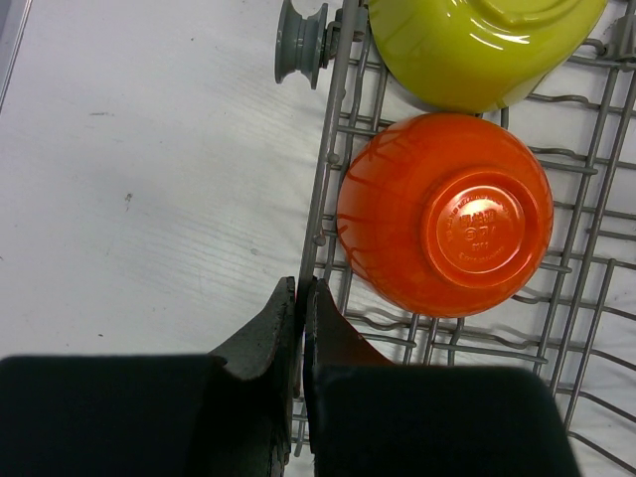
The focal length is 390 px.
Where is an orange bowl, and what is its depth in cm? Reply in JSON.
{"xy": [444, 201], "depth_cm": 15.4}
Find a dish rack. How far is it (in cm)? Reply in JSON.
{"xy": [544, 330], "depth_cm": 23.6}
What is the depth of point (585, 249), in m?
0.228
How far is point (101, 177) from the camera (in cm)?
21.6
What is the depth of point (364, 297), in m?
0.231
